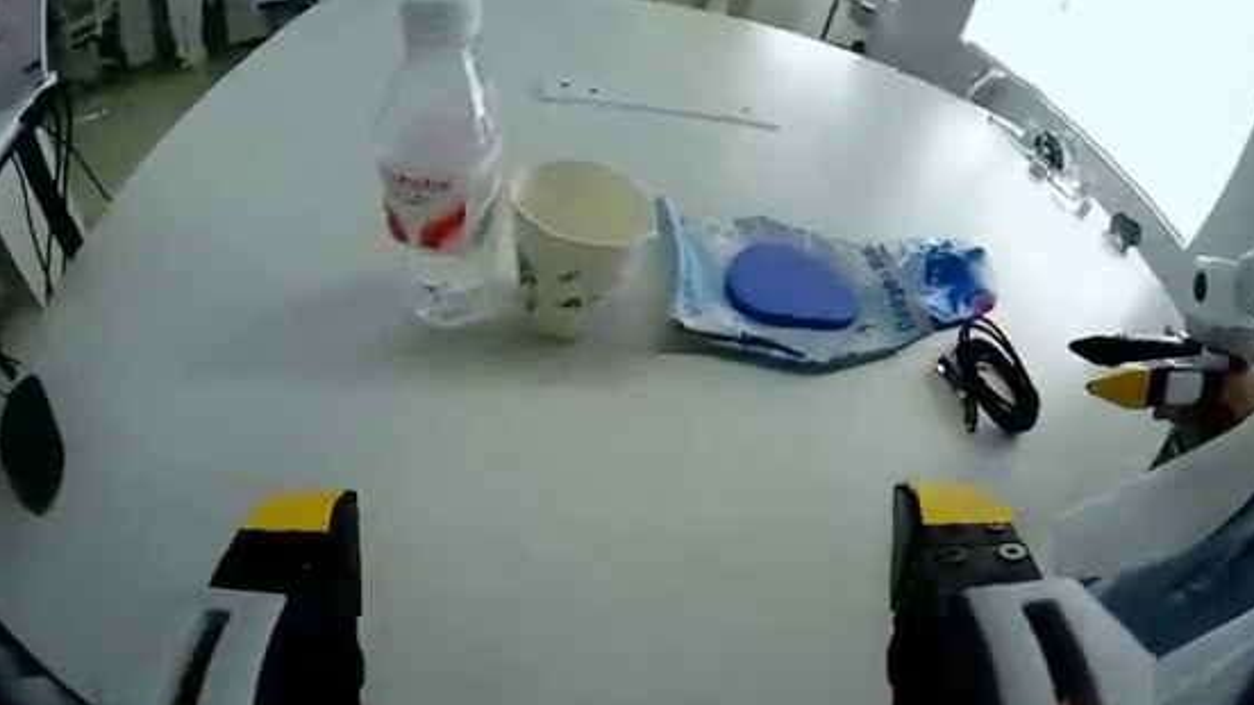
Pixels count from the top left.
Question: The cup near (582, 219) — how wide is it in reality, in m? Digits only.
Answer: 0.057

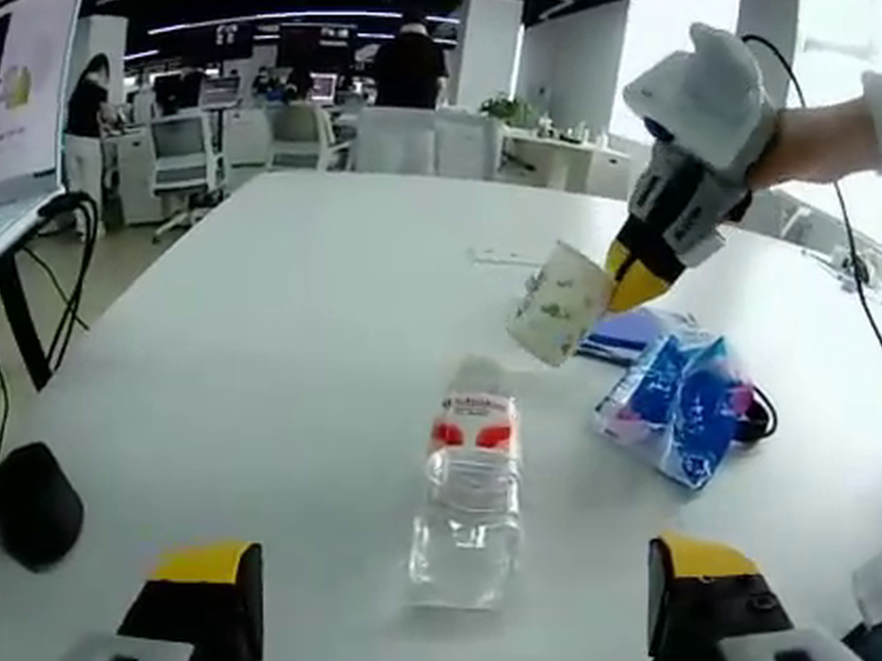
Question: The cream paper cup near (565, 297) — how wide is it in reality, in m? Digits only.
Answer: 0.056

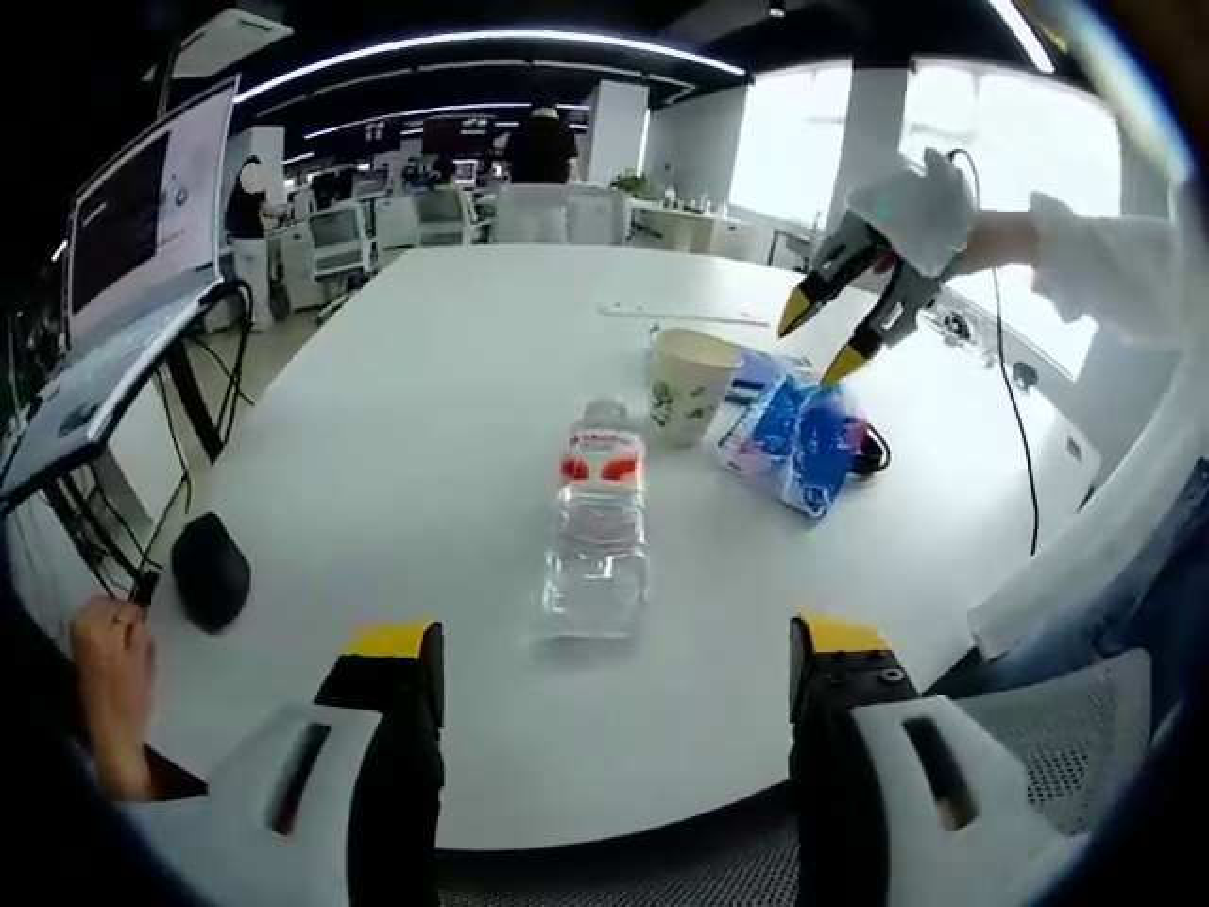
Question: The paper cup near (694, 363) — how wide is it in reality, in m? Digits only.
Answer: 0.058

